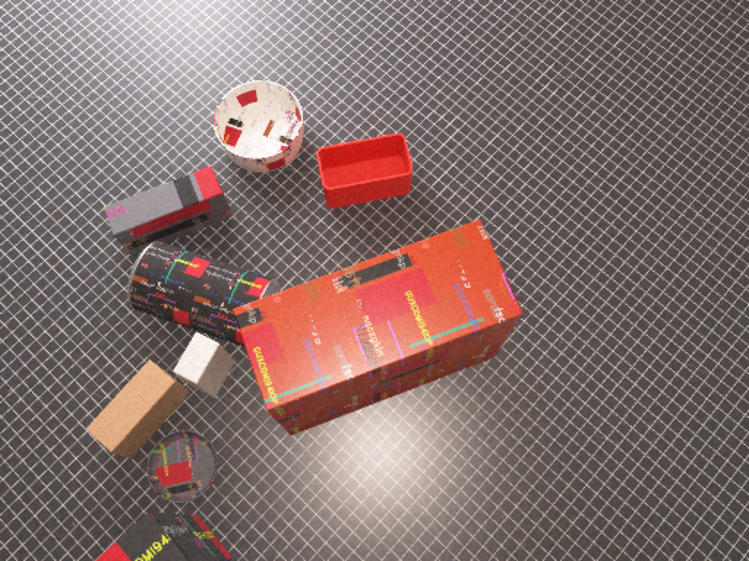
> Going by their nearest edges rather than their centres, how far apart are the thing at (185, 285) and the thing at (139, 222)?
0.6 inches.
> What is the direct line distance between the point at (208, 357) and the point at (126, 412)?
3.3 inches.
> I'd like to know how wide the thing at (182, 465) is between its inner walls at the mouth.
2.3 inches.
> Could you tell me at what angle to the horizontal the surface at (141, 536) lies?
0°.
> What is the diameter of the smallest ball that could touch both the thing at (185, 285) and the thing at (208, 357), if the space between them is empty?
0.3 inches.
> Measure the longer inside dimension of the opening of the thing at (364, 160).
3.2 inches.
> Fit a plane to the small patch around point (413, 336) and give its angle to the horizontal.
0°.
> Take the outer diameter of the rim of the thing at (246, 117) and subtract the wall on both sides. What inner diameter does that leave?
3.3 inches.
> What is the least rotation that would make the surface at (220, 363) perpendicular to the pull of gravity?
90°.
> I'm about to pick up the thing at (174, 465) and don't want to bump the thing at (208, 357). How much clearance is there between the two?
1.3 inches.
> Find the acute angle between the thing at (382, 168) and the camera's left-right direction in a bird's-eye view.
12°.
